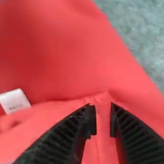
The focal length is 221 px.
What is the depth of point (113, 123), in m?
0.123
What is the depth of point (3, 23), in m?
0.139
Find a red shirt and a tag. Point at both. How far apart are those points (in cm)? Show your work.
Red shirt: pixel (48, 53), depth ≈ 14.8 cm
Tag: pixel (14, 101), depth ≈ 15.7 cm
Gap in the image plane ≈ 4.2 cm
Depth gap = 15.7 − 14.8 = 0.9 cm
Straight-line distance = √(gap in the image plane² + depth gap²) = √(4.2² + 0.9²) = 4.3 cm
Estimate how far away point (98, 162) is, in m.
0.181
